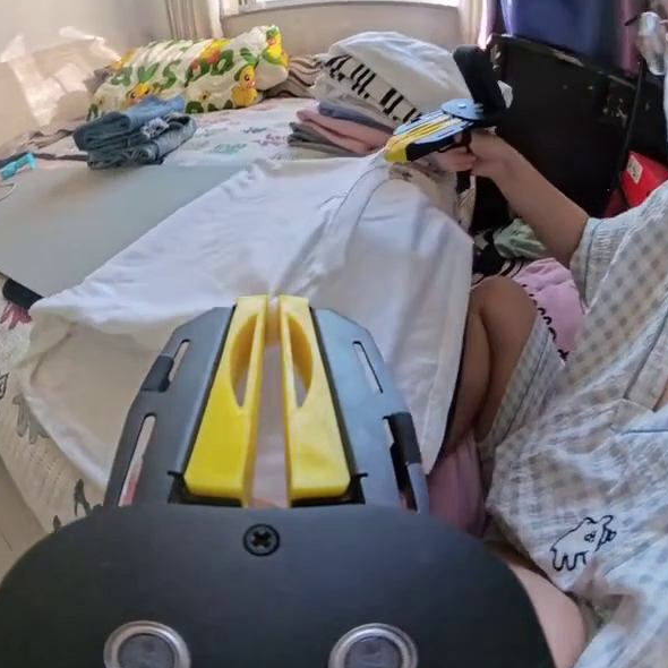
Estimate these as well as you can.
**Question:** What distance is the spot at pixel <405, 524> from the camera at?
**Answer:** 5.6 cm

**Question:** Give the depth of the spot at pixel <431, 256> relative to the camera.
**Answer:** 51.4 cm

**Question:** Along the viewing direction, how far away is the spot at pixel <108, 88>?
**Answer:** 125.6 cm

**Question:** hey which is further back, the spot at pixel <182, 92> or the spot at pixel <514, 410>
**Answer:** The spot at pixel <182, 92>

**Question:** The spot at pixel <182, 92> and the spot at pixel <405, 524>: distance?
**Answer:** 207.5 cm

**Question:** Depth check: is the spot at pixel <86, 401> in front of the spot at pixel <33, 227> from the camera's point of view? Reply YES or NO.
**Answer:** YES

